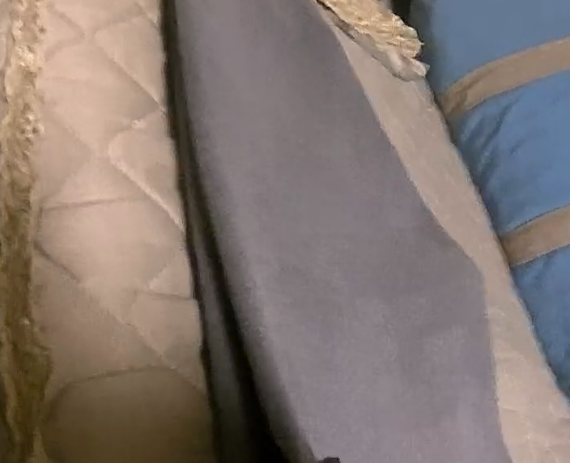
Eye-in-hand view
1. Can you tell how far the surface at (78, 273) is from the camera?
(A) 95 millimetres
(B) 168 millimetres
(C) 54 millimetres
B
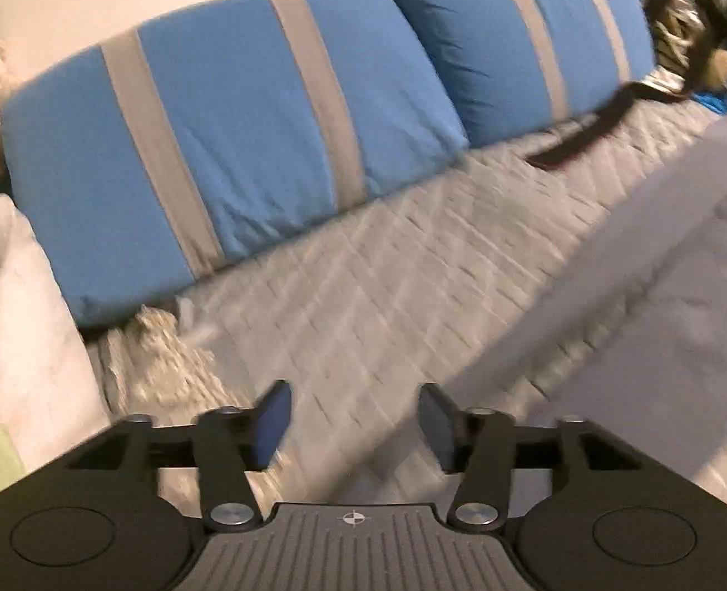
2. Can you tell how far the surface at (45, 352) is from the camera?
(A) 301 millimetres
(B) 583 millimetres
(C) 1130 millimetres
A
